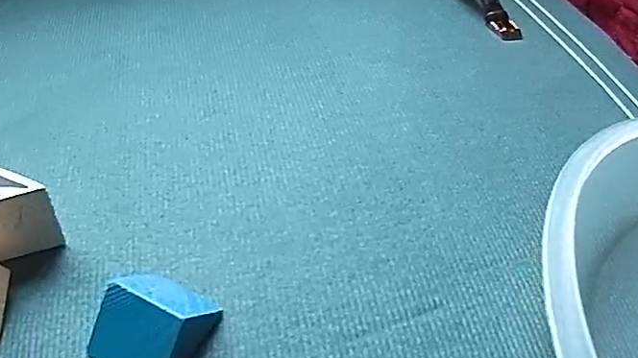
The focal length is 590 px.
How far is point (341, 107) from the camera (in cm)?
26.5
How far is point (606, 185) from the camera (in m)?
0.20
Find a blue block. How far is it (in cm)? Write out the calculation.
Pixel: (152, 323)
Edges: (102, 298), (192, 356)
Apparent size = √((192 - 102)² + (356 - 298)²) = 107 px
Physical size ≈ 3.3 cm
Depth = focal length × physical size / apparent size = 590 × 3.3 / 107 = 18.2 cm
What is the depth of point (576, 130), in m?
0.25
